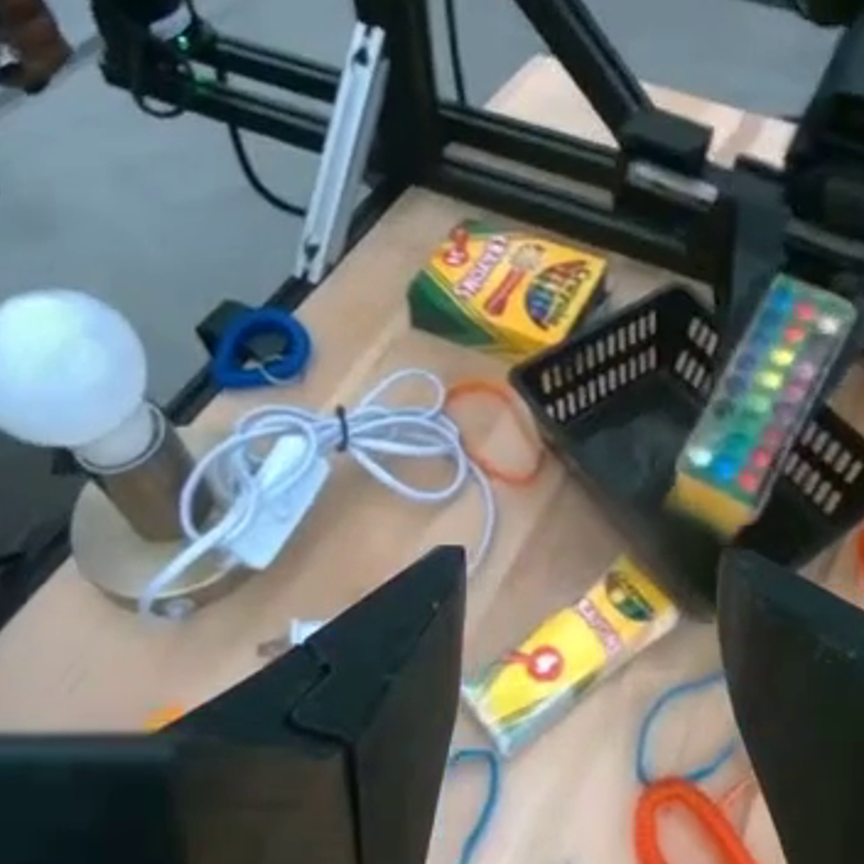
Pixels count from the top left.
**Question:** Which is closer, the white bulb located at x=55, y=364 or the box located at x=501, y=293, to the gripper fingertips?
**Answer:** The white bulb

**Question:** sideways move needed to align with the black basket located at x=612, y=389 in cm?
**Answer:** Right: 3.2 cm

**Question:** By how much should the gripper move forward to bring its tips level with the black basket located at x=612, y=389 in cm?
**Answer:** Roughly 31.7 cm

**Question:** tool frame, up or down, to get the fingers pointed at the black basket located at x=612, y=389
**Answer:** Down

